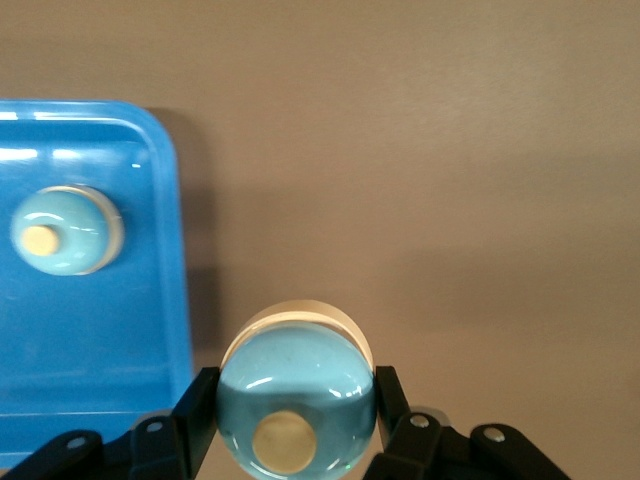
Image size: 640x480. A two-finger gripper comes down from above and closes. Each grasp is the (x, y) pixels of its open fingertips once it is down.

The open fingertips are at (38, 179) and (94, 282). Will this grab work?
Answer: Yes

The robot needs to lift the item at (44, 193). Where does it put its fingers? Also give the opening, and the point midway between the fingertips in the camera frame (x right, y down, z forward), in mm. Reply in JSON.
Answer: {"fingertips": [[46, 170], [98, 285]], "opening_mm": 85, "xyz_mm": [-173, -8, 267]}

